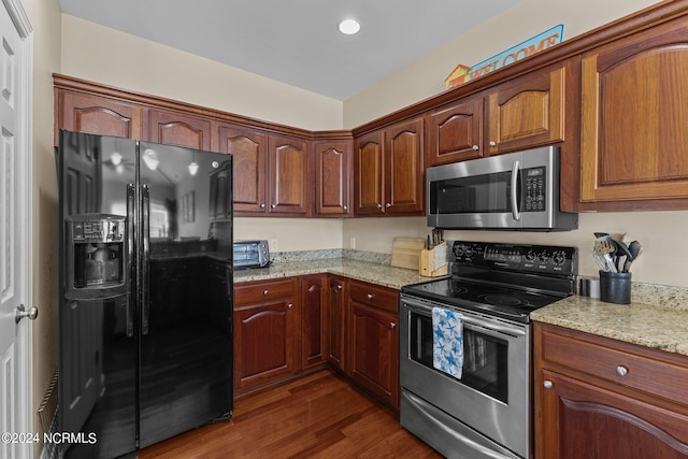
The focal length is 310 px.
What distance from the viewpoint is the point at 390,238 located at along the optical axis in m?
2.95

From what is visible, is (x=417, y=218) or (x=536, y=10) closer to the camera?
(x=536, y=10)

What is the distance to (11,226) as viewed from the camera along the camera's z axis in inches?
49.8

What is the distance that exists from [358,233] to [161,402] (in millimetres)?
2159

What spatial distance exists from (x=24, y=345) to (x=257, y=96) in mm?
2506

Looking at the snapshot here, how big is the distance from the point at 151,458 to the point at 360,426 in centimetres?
121

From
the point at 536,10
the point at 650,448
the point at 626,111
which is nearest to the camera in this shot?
the point at 650,448

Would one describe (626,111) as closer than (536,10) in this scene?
Yes

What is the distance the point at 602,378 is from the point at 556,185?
0.88 metres

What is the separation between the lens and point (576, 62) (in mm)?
1505

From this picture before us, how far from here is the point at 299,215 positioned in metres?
2.90

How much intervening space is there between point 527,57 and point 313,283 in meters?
2.07

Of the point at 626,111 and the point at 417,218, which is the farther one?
the point at 417,218

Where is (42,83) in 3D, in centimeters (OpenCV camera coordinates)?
(-161, -78, 166)

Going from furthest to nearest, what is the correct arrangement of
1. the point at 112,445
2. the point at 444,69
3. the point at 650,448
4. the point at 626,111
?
the point at 444,69, the point at 112,445, the point at 626,111, the point at 650,448

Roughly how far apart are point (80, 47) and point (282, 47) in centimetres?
143

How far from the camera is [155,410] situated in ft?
5.78

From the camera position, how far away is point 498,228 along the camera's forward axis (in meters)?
1.77

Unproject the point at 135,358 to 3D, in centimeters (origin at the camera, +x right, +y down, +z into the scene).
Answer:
(-114, 71, 170)

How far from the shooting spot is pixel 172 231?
5.82 ft

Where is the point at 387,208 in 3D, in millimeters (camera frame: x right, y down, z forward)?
(361, -178, 2574)

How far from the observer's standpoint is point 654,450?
110cm

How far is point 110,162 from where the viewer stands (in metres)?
1.61
